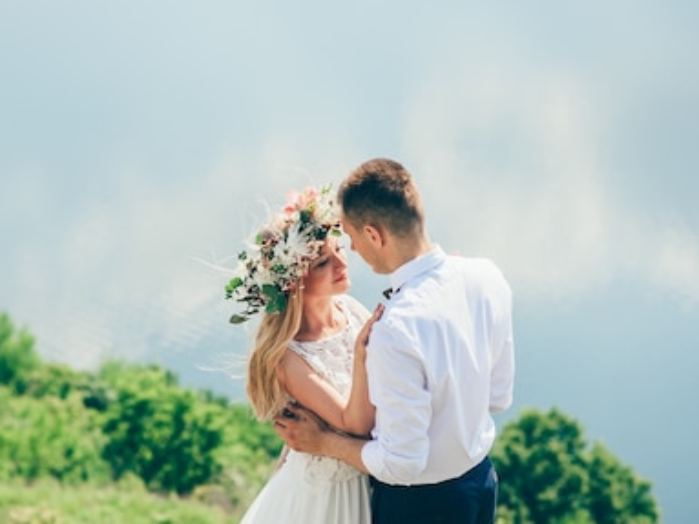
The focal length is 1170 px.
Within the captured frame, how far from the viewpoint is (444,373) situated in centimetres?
460

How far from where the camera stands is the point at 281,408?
207 inches

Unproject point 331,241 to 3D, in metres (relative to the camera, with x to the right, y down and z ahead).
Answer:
(-0.08, -0.09, 5.37)

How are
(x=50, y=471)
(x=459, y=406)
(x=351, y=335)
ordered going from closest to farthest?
1. (x=459, y=406)
2. (x=351, y=335)
3. (x=50, y=471)

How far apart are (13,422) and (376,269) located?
219ft

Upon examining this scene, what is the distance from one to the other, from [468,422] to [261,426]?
66.4 meters

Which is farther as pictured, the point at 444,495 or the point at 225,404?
the point at 225,404

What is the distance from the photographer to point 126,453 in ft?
221

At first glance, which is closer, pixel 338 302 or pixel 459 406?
pixel 459 406

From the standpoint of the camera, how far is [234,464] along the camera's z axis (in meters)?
66.5

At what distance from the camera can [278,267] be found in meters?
5.29

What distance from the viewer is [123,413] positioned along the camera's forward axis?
69.0 meters

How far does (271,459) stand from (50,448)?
1383 centimetres

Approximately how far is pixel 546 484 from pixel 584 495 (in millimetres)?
2100

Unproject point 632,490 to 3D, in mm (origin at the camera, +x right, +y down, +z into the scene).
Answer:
(15122, 12211, 63067)

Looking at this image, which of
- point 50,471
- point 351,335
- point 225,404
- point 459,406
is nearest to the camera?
point 459,406

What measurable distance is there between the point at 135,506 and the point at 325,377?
56692 millimetres

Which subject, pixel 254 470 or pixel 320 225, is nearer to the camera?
pixel 320 225

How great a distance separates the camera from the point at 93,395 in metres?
78.6

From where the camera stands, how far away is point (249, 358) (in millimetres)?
5371

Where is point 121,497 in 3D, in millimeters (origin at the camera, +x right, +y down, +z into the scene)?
(-11793, 12174, 60018)

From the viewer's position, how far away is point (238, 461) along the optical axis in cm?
6690

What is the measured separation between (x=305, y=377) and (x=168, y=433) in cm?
6313
